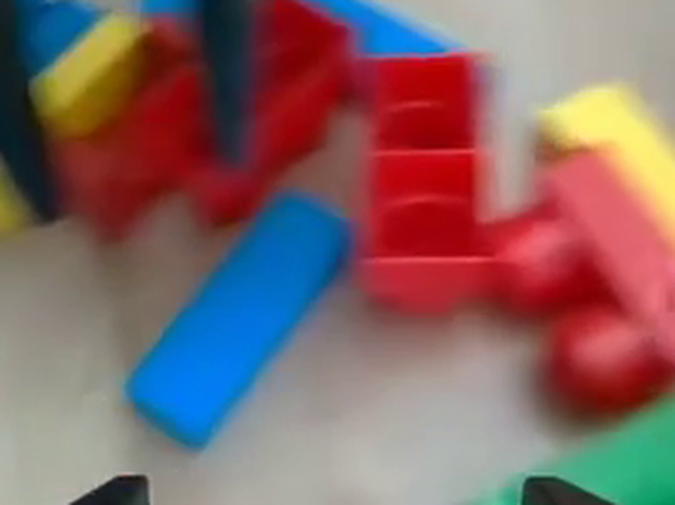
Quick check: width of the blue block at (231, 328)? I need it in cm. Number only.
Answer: 2.7
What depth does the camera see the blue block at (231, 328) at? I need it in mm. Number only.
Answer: 222
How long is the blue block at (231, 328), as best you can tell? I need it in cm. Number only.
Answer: 7.6
